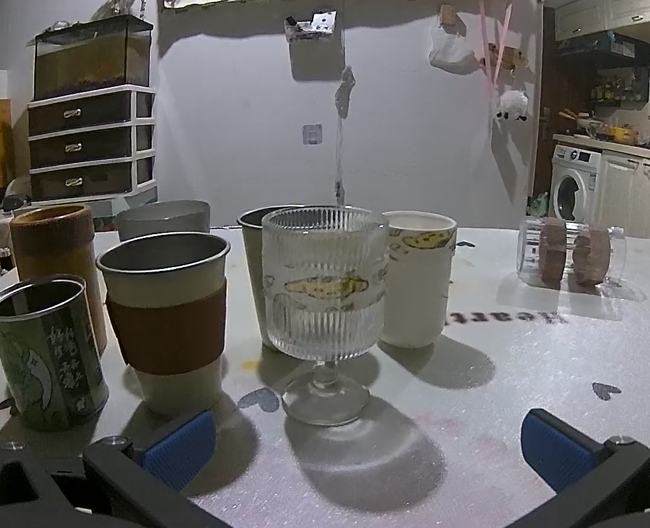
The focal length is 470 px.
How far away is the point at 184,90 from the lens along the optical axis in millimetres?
1211

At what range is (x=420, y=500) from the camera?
20.5 cm

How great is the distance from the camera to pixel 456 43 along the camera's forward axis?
115.4cm

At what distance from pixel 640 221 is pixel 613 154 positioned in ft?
1.595

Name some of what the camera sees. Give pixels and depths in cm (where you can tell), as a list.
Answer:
- green tin (46,351): 23.6 cm
- ribbed stemmed glass (325,310)
- white table (648,384): 28.6 cm
- brown tumbler (53,238): 29.6 cm
- white cup (416,279): 32.9 cm

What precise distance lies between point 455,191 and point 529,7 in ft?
2.009

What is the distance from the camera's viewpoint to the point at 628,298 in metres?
0.455

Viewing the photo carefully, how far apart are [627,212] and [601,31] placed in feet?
4.086

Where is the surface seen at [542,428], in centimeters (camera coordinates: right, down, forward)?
(6.0, 4.5, 11.3)

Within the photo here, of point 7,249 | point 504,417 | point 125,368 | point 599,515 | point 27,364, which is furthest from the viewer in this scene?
point 7,249

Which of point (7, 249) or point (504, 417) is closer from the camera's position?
point (504, 417)

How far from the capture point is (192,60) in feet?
3.880

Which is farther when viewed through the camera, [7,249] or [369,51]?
[369,51]

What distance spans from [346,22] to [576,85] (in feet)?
8.910

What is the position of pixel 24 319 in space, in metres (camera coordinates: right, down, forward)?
(-0.174, 0.027, 0.225)

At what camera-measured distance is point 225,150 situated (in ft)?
4.162

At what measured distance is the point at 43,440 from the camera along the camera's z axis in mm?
239

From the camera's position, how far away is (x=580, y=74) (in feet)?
9.747
